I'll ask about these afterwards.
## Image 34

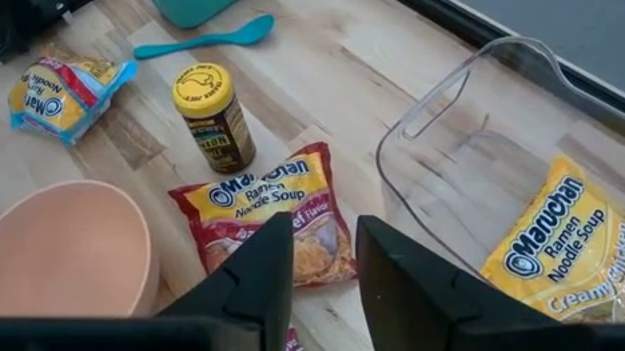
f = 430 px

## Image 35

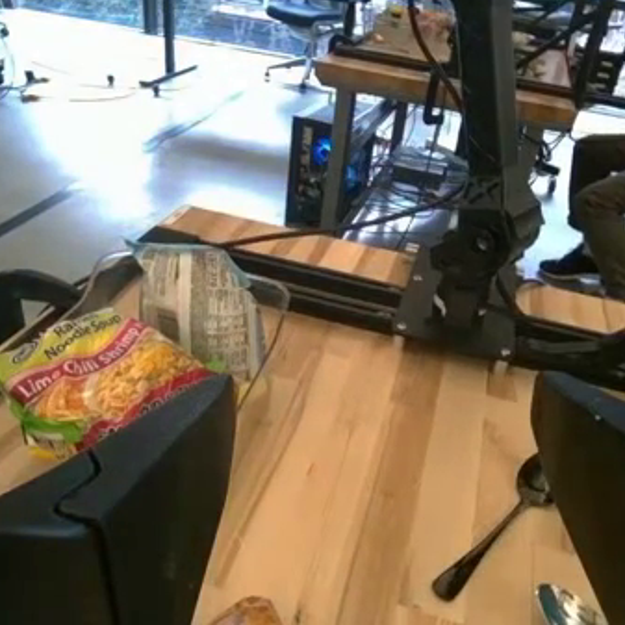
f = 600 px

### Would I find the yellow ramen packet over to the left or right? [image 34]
right

